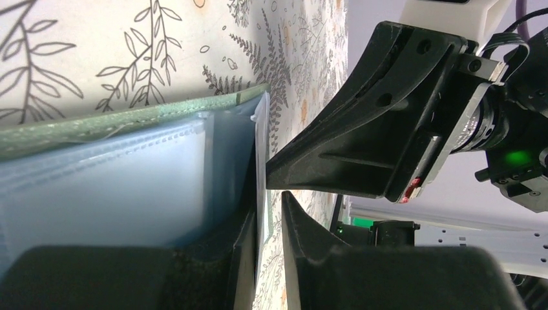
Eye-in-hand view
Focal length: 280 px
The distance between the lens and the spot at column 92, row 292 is 30 millimeters.
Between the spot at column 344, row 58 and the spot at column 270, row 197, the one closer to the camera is the spot at column 270, row 197.
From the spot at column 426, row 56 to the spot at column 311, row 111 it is 156 millimeters.
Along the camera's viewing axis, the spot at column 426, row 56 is 143 millimeters out.
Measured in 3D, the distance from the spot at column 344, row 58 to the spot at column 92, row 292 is 547 millimeters.
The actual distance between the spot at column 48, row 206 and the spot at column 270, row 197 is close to 147 millimeters.
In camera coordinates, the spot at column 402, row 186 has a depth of 172 millimeters.
